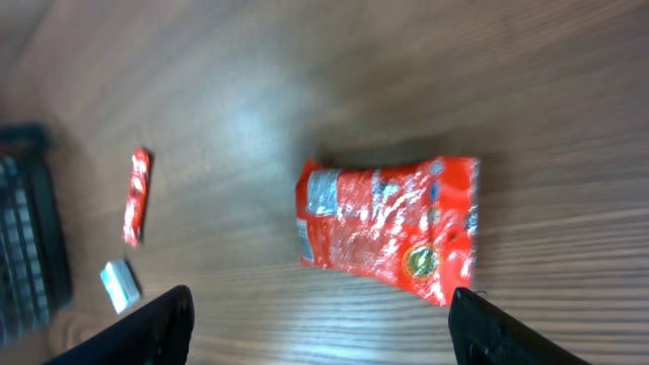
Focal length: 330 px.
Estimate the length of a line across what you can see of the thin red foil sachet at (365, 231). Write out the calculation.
Real span ≈ 15.4 cm
Edge pixels: (298, 231), (476, 231)
Span in pixels = 476 - 298 = 178 px
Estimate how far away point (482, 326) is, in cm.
7.5
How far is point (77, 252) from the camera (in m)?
0.659
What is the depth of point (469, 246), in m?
0.230
